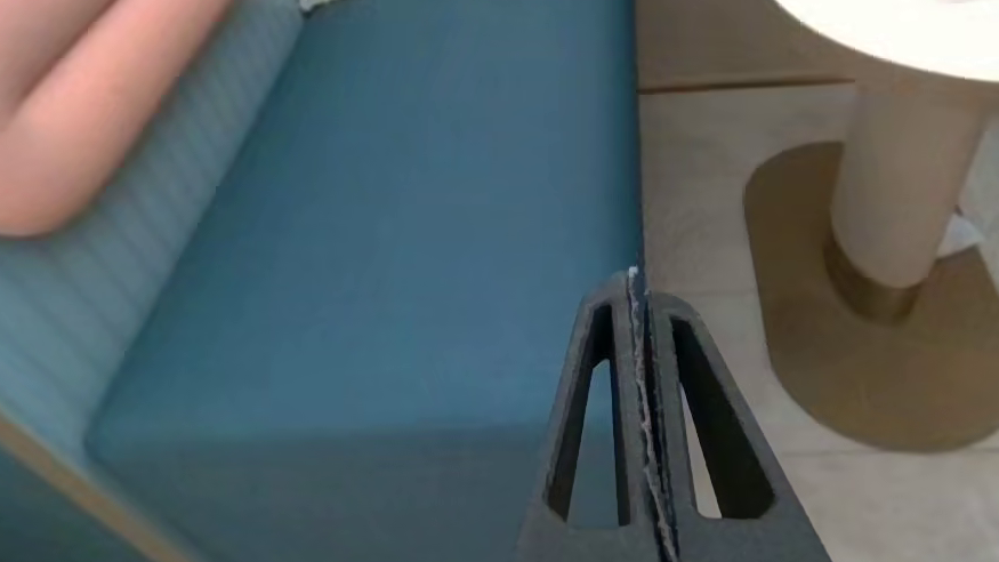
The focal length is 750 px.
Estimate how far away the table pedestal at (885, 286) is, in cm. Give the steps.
True span ≈ 47.6 cm
Opposite edges: (856, 112), (913, 450)
Span in pixels = sqrt((913 - 856)^2 + (450 - 112)^2) = 343 px
Depth = focal length * true span / span in pixels = 750 * 47.6 / 343 = 104.1 cm
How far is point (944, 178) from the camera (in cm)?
96.1
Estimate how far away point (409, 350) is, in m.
0.67
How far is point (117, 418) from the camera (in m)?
0.66
